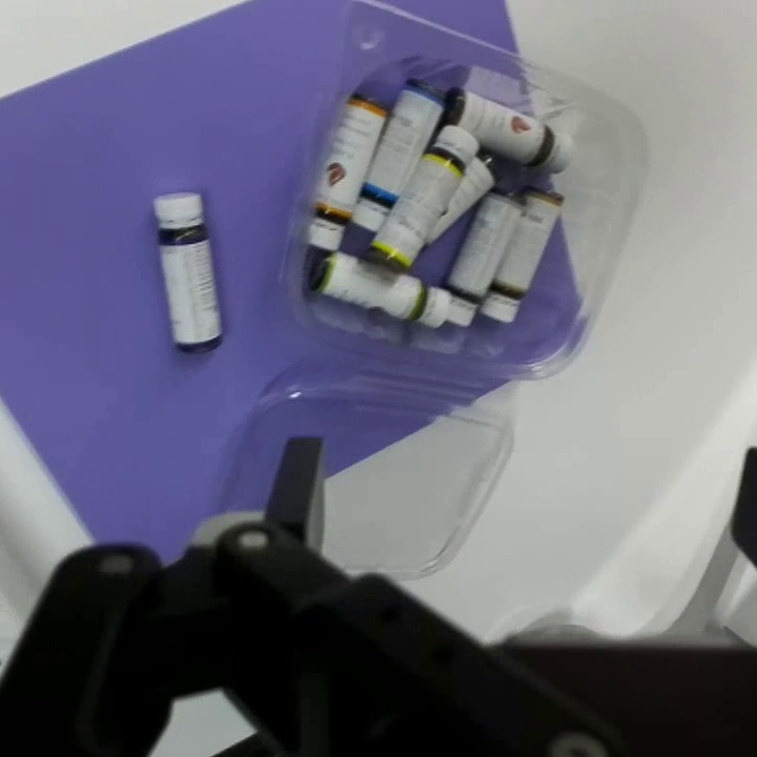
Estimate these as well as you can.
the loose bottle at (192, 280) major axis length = 3.0 inches
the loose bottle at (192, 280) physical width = 1.0 inches
